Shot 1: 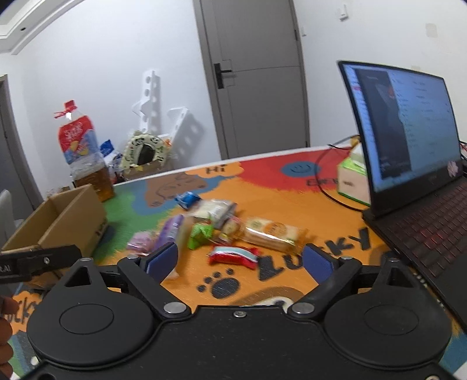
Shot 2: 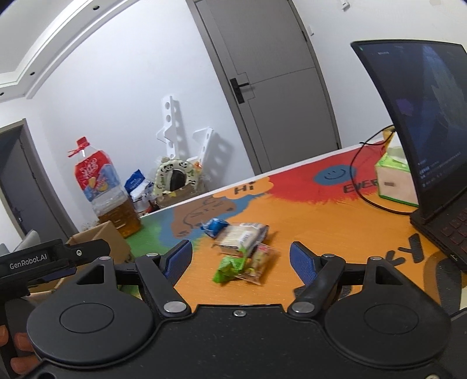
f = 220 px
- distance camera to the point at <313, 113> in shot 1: 172.8 centimetres
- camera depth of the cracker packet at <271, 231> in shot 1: 29.0 centimetres
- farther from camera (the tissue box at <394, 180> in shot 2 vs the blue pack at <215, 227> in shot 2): The blue pack
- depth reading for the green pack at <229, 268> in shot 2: 26.0 centimetres
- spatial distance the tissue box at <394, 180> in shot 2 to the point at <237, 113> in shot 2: 167.3 centimetres
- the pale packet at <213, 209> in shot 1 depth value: 34.9 centimetres
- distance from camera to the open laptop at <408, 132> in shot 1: 26.9 centimetres
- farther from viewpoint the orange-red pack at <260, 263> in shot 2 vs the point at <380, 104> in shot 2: The point at <380, 104> in shot 2
